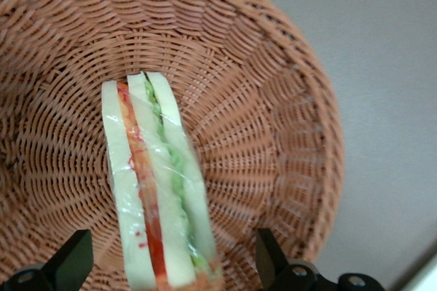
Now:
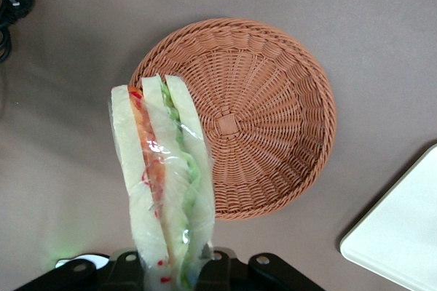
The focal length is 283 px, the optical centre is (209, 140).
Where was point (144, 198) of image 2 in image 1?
moved
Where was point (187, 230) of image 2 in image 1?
moved
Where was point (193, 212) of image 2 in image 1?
moved
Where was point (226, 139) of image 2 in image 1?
hidden
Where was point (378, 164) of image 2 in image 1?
[382, 257]
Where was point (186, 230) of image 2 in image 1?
moved
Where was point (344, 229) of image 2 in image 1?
out of view
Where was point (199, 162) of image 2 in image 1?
moved
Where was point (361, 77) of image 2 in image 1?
[371, 116]
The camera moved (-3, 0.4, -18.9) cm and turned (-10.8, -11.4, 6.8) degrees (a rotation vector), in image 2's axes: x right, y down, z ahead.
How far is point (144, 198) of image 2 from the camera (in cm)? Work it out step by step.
In image 1: it moved, so can't triangulate
Depth ≈ 11.1 cm
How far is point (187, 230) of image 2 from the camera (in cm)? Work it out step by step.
In image 1: it moved, so can't triangulate
Depth ≈ 11.3 cm
